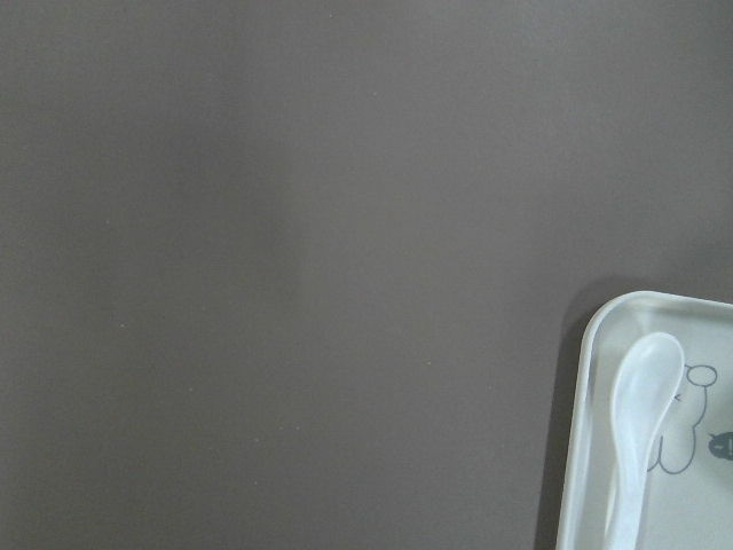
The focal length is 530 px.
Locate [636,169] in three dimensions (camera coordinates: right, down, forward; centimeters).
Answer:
(15.2, -6.2, 30.1)

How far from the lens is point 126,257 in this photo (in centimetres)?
26.2

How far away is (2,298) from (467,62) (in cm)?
26.4

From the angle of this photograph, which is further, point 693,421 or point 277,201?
point 693,421

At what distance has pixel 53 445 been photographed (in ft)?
0.84

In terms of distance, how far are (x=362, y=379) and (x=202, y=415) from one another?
82 mm

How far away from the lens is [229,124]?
27.1 centimetres

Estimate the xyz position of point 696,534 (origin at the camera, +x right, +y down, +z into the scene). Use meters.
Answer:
(0.186, 0.144, 0.298)

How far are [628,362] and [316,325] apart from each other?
0.531 ft

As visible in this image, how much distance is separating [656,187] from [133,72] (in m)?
0.29

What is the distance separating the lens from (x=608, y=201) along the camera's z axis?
0.30 m

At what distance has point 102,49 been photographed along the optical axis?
0.26m

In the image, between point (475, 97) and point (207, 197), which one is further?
point (475, 97)

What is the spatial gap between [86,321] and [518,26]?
27.4cm

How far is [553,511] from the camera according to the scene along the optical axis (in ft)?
0.94

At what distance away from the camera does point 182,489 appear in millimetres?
263

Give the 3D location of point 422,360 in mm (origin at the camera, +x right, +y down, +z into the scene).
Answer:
(29, 43, 281)

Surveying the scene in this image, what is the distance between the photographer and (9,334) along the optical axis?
0.833ft

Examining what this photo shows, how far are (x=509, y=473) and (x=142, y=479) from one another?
188 millimetres

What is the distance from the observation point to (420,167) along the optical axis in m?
0.28
